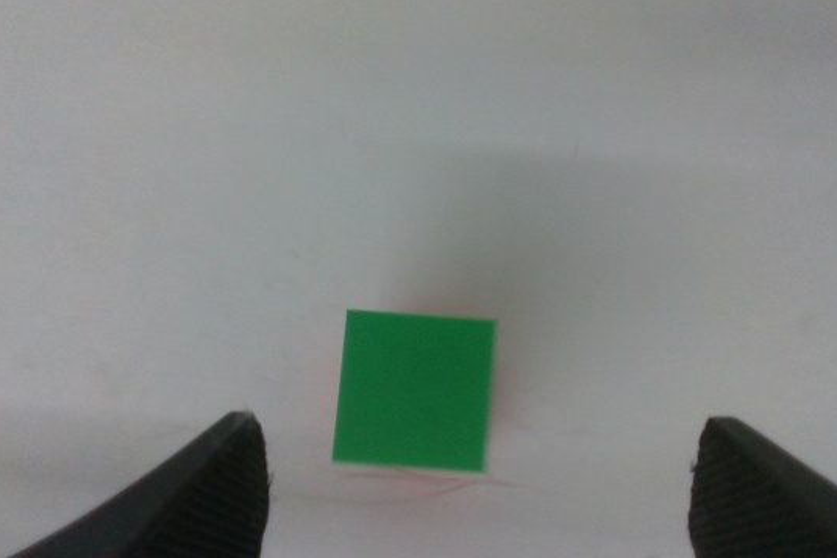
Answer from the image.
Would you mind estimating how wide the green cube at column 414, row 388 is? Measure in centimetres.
The width across the green cube at column 414, row 388 works out to 5.2 centimetres.
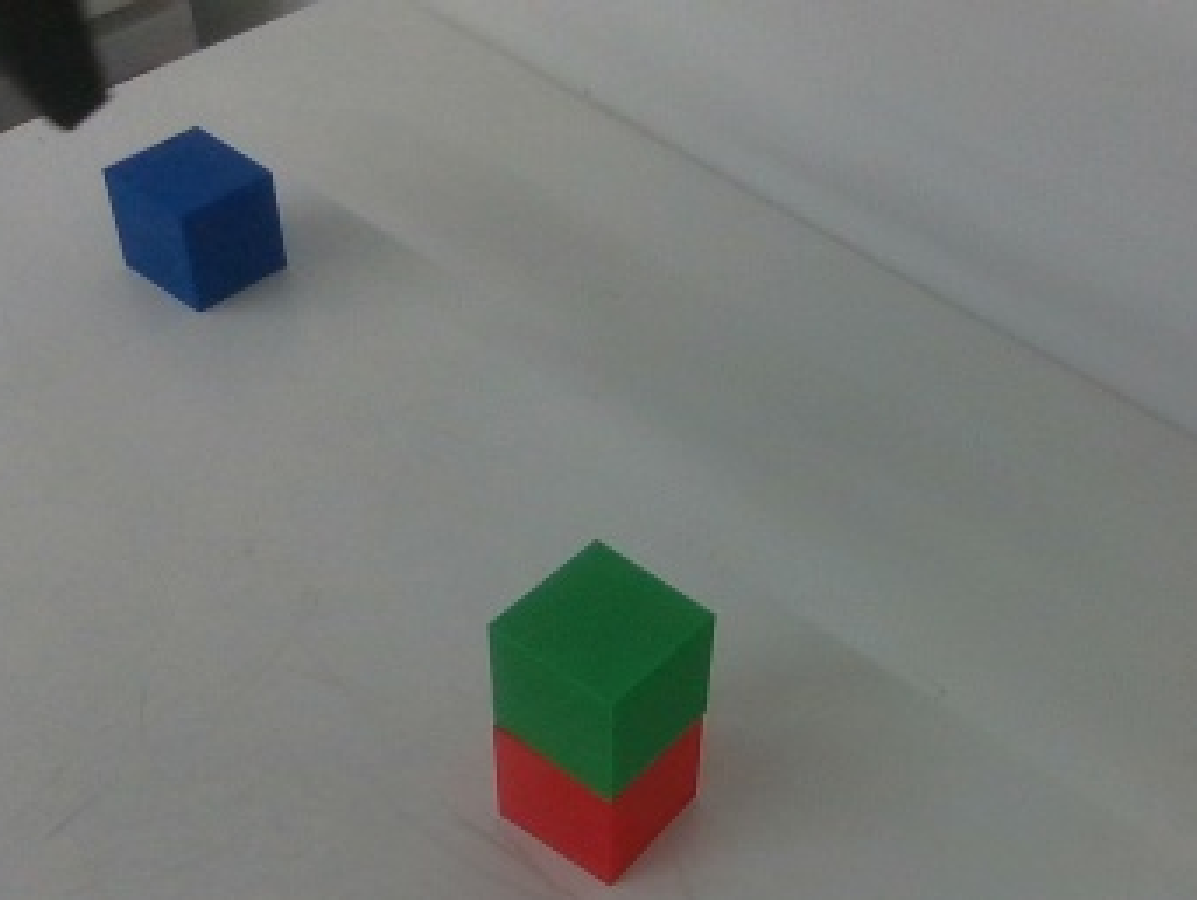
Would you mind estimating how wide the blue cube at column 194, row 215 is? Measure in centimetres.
The width across the blue cube at column 194, row 215 works out to 7.5 centimetres.
